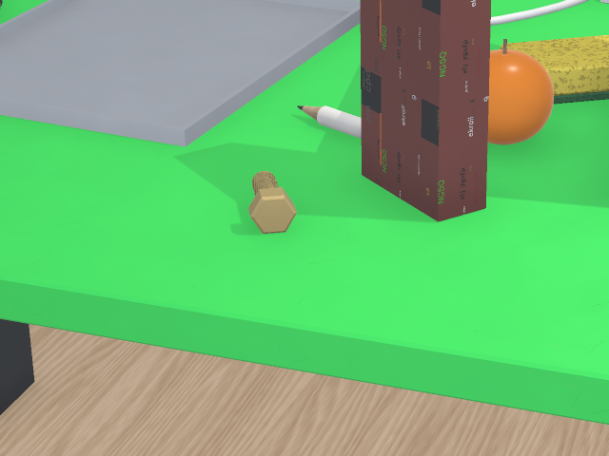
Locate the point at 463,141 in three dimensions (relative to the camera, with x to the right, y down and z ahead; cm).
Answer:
(9.8, -5.3, 106.7)

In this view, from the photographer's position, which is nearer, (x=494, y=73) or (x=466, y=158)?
(x=466, y=158)

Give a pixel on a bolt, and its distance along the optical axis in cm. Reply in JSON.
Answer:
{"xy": [270, 204], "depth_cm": 106.1}

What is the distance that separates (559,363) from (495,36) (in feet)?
1.740

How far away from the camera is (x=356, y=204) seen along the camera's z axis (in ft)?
3.632

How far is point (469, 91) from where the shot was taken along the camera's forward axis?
1.055 meters

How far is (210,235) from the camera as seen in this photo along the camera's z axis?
42.15 inches

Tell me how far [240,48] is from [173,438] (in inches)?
32.65

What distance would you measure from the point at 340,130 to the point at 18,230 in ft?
0.826

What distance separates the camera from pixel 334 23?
1398 millimetres

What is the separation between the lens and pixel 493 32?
1.406m

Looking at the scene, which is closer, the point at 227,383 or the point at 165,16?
the point at 165,16

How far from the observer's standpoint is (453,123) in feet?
3.468

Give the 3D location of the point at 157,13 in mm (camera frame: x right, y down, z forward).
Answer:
(-123, -180, 1460)

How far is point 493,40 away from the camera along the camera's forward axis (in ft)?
4.557

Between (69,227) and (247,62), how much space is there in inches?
12.13

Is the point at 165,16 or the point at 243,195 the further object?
the point at 165,16

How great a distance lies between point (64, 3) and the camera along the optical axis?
4.870 ft
